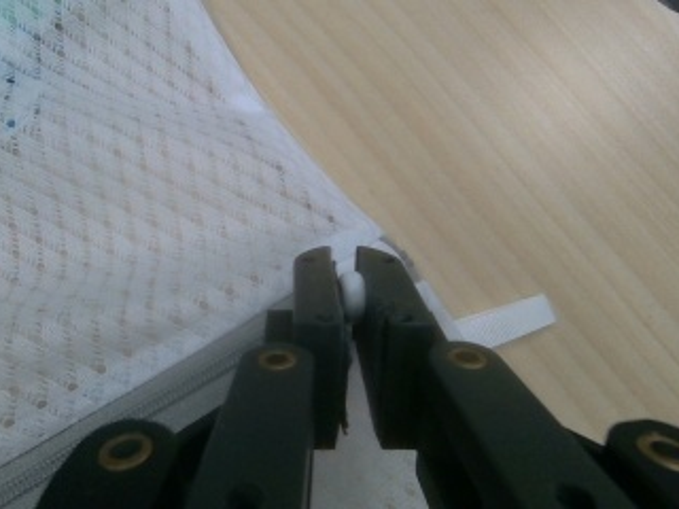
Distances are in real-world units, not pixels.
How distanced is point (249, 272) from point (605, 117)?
0.492ft

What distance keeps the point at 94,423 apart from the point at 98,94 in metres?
0.10

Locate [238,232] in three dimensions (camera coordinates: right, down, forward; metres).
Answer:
(-0.031, -0.007, 0.137)

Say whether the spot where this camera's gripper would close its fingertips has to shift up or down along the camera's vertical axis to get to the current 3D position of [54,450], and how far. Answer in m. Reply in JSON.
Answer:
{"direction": "down", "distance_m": 0.034}

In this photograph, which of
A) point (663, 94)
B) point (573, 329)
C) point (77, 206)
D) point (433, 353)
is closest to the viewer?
point (433, 353)

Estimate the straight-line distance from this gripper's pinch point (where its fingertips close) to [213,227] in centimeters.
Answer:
4.6

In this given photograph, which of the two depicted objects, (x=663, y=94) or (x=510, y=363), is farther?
(x=663, y=94)

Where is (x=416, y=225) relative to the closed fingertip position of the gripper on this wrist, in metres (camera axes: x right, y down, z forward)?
(0.026, -0.016, 0.041)

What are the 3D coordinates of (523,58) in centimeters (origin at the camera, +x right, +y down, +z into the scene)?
(7.1, -7.7, 18.6)

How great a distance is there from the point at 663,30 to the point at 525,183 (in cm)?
10.8

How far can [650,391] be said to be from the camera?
0.15 m

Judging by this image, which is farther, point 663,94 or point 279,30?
point 663,94

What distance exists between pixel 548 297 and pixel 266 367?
0.390ft

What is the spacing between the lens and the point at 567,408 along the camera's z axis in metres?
0.15

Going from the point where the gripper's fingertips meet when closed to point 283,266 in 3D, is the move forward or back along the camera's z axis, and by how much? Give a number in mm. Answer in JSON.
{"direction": "forward", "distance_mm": 23}

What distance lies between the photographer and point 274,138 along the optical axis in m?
0.15

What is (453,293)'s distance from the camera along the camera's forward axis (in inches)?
5.86

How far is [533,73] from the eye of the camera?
0.18 m

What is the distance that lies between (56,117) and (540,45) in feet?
0.59

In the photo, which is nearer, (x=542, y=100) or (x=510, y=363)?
(x=510, y=363)

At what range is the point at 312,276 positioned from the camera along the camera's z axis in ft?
0.29

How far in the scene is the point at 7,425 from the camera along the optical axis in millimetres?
103

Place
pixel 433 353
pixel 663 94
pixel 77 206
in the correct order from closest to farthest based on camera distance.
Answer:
1. pixel 433 353
2. pixel 77 206
3. pixel 663 94

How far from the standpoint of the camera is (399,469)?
0.394 ft

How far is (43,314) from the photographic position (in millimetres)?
118

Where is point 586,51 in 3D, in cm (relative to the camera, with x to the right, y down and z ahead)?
(9.9, -8.2, 19.4)

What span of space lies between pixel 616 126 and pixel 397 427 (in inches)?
6.53
